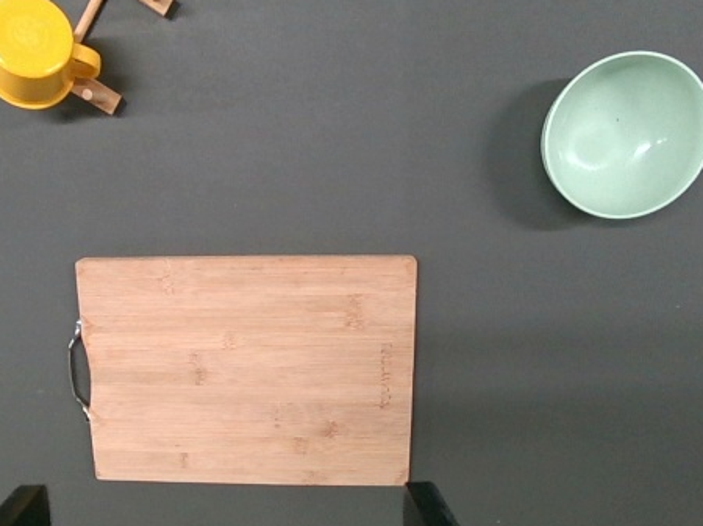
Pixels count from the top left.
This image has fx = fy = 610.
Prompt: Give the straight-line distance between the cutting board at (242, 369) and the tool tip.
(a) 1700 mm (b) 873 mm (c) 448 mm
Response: (c)

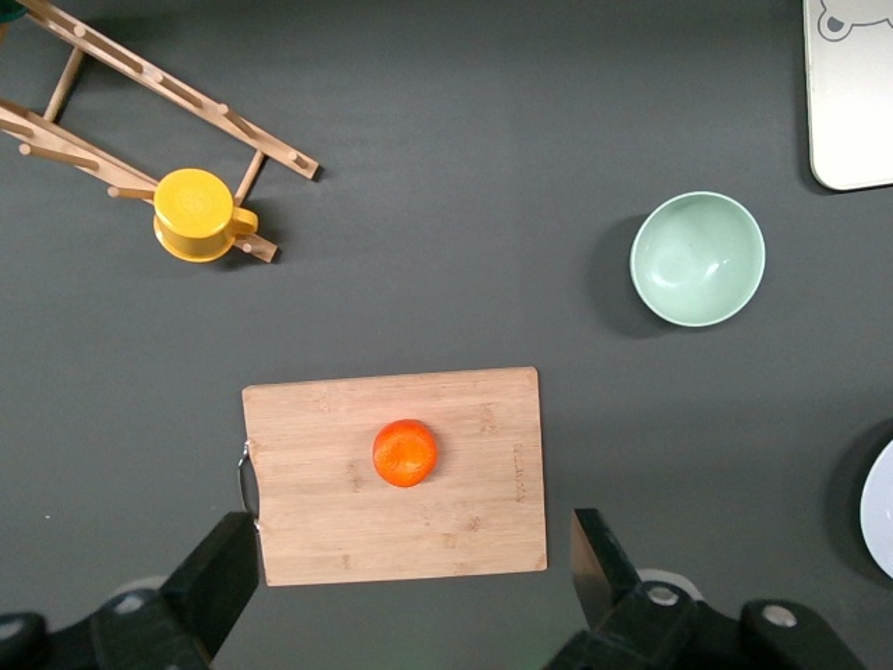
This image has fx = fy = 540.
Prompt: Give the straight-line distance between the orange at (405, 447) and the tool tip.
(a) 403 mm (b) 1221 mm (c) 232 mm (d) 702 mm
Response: (a)

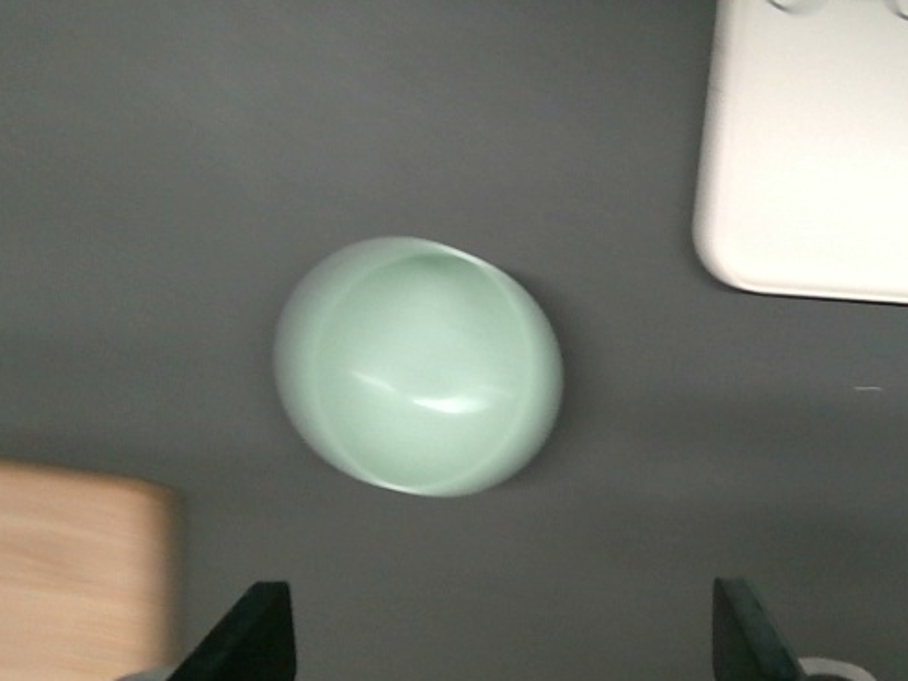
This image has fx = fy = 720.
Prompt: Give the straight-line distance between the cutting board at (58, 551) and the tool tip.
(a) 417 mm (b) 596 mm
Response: (a)

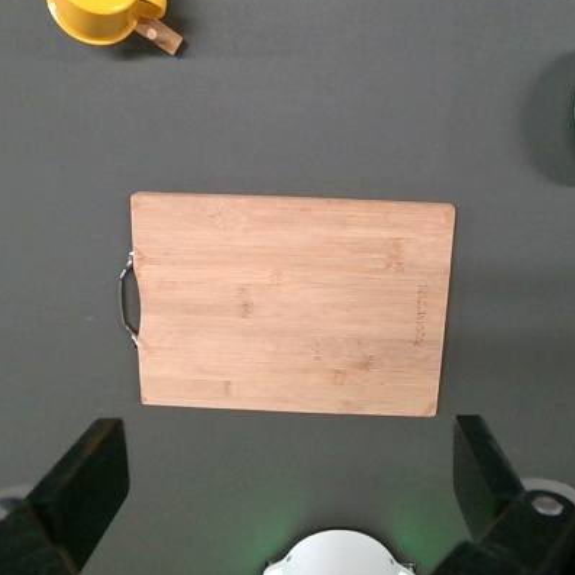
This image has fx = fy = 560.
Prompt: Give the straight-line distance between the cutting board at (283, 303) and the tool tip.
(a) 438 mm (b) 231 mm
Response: (a)

